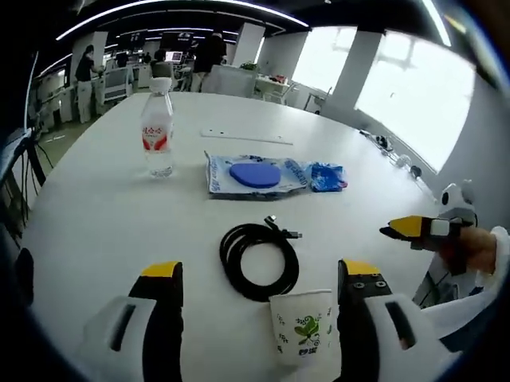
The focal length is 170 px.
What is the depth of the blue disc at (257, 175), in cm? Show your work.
Real size ≈ 10.1 cm
Edges: (231, 175), (280, 175)
Apparent size = 280 - 231 = 49 px
Depth = focal length * real size / apparent size = 170 * 10.1 / 49 = 35.0 cm
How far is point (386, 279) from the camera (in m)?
0.224
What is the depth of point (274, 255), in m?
0.226
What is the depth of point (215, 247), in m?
0.210
